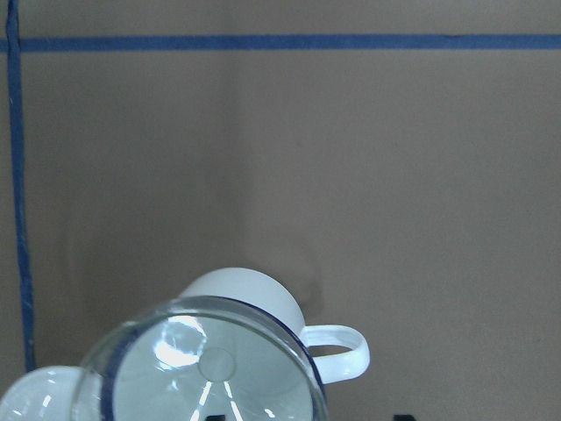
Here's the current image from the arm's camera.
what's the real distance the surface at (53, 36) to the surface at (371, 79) 22.4 centimetres
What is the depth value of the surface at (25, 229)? 29.7 centimetres
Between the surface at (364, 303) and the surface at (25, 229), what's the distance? 25.2 centimetres
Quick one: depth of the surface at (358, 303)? 29.1 centimetres
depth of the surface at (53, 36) 28.4 centimetres
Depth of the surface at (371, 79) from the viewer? 27.8 centimetres
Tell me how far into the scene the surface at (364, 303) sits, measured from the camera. 29.1 centimetres
